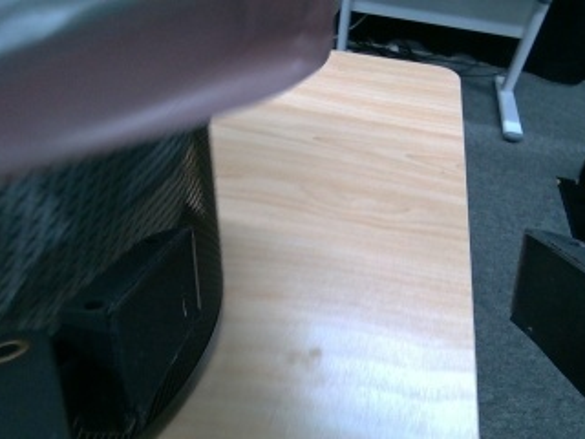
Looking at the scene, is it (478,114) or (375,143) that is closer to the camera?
(375,143)

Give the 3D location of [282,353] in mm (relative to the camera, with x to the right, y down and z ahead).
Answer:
(-5, 66, 197)

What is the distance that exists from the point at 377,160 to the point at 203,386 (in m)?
0.20

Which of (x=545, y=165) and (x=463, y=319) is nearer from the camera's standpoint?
(x=463, y=319)

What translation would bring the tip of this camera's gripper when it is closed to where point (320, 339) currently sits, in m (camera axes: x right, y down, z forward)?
(-0.002, 0.054, 0.090)

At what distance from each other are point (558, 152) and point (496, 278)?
2.233 ft

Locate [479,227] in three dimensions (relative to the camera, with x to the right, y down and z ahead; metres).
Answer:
(0.544, 0.024, 1.118)

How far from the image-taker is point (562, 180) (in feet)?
4.09

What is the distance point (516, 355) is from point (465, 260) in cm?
81.4

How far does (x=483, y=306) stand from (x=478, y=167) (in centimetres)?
54.2

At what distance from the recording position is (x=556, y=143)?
1.40 m

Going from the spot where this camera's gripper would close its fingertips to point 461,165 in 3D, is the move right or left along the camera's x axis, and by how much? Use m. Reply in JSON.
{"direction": "right", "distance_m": 0.115}

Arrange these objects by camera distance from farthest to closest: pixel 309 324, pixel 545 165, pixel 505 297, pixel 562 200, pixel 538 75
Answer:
pixel 538 75 → pixel 545 165 → pixel 562 200 → pixel 505 297 → pixel 309 324

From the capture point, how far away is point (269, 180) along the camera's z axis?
285 millimetres

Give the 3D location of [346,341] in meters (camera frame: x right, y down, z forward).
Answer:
(0.028, 0.062, 0.201)

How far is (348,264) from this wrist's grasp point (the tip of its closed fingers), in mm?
125

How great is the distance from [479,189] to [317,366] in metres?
1.20

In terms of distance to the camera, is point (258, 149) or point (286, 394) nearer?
point (286, 394)

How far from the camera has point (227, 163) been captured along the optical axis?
298 mm

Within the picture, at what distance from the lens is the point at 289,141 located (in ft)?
1.04

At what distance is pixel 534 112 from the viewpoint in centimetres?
154.4

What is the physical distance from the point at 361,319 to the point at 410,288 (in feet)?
0.12

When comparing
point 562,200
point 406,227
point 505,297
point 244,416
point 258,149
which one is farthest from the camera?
point 562,200

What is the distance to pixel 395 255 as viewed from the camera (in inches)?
9.41

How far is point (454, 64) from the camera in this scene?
1799 millimetres

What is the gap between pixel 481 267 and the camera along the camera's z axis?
1.03 metres

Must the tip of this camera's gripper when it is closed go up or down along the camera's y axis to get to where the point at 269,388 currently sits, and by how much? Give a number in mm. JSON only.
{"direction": "down", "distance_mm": 72}
